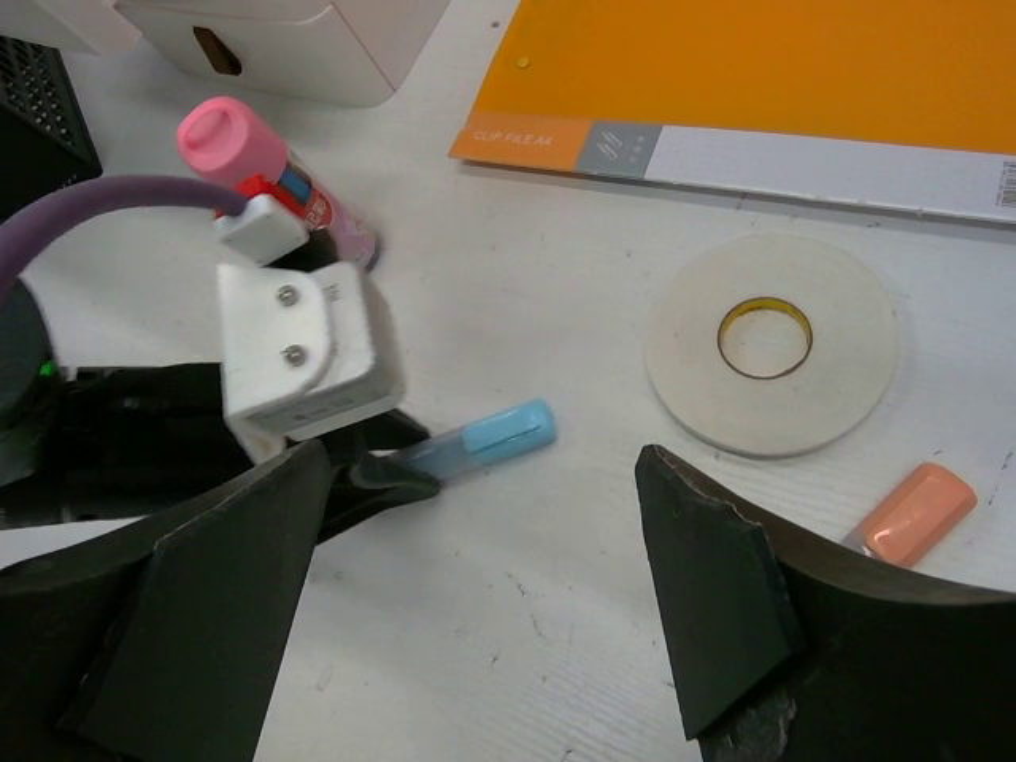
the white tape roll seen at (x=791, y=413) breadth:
10.8 cm
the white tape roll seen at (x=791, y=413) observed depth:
27.5 cm
